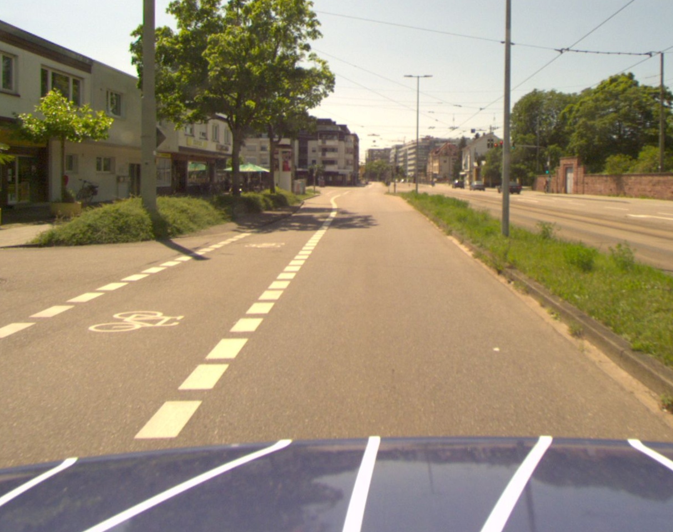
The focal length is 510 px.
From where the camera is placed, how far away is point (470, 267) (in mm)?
9112

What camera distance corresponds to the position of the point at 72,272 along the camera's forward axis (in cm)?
982

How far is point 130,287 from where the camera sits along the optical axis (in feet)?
27.6

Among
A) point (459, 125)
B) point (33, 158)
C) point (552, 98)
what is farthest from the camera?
point (552, 98)

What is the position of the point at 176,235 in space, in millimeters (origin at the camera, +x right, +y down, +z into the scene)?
(-4408, -916, 14610)

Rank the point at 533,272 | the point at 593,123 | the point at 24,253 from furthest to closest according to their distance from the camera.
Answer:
the point at 593,123, the point at 24,253, the point at 533,272

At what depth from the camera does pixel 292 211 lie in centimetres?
2619

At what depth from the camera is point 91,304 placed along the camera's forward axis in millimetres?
7377

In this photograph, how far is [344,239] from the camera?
14516mm

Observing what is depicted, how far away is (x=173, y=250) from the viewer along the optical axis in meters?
12.7

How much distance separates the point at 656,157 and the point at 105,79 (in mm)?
38944

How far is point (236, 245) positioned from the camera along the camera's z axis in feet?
45.3

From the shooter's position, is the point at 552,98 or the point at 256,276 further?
the point at 552,98

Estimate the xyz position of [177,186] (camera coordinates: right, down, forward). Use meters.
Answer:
(-11.73, -6.05, 38.44)

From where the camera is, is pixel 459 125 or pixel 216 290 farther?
pixel 459 125

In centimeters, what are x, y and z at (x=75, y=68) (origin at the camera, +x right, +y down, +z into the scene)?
(-1133, -867, 2204)

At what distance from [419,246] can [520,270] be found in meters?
4.51

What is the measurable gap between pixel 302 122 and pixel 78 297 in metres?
20.5

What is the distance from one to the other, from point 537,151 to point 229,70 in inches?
2320

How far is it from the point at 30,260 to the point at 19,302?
4.21m

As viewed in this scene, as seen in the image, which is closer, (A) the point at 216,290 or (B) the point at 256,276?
(A) the point at 216,290

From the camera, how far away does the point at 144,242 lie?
44.5 feet

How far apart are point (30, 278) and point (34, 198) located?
17.6 meters
